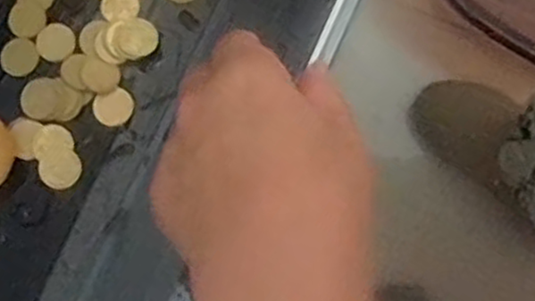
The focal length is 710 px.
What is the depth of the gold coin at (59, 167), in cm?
34.8
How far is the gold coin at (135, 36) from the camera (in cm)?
35.5
